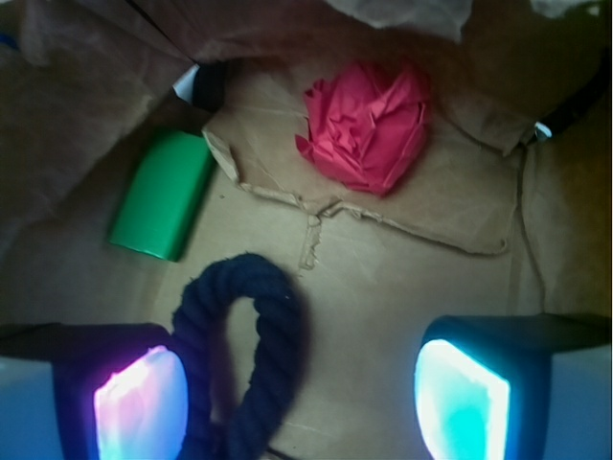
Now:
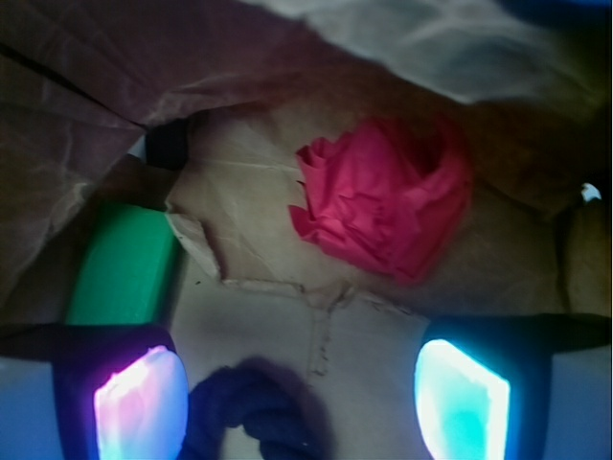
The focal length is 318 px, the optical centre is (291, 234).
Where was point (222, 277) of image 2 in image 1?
[240, 181]
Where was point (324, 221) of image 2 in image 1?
[319, 143]
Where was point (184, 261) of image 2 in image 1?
[213, 179]
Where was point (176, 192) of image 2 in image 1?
[212, 124]
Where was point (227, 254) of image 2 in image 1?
[246, 169]
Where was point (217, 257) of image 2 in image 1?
[238, 168]
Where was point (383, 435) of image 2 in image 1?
[355, 318]
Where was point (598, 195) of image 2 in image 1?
[549, 134]
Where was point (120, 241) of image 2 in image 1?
[167, 156]
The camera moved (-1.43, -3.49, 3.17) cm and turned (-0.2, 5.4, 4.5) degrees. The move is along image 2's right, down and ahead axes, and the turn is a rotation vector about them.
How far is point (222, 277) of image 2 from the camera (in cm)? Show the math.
Match in image 1: (240, 181)
Lens distortion: small
Without the rotation = (240, 181) rotated by (0.2, -5.4, -4.5) degrees = (205, 184)
Shift in y = 184 - 277 = -93 px
Pixels from centre = 184 - 234 = -50 px
Depth = (focal length * move down - pixels from centre * move ahead) / shift = (318 * (-3.49) - (-50) * 3.17) / (-93) = (-1109.82 - (-158.5)) / (-93) = -951.32 / (-93) = 10.2 cm
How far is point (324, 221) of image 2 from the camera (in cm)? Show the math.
Match in image 1: (319, 143)
Lens distortion: small
Without the rotation = (319, 143) rotated by (0.2, -5.4, -4.5) degrees = (282, 141)
Shift in y = 141 - 221 = -80 px
Pixels from centre = 141 - 234 = -93 px
Depth = (focal length * move down - pixels from centre * move ahead) / shift = (318 * (-3.49) - (-93) * 3.17) / (-80) = (-1109.82 - (-294.81)) / (-80) = -815.01 / (-80) = 10.2 cm
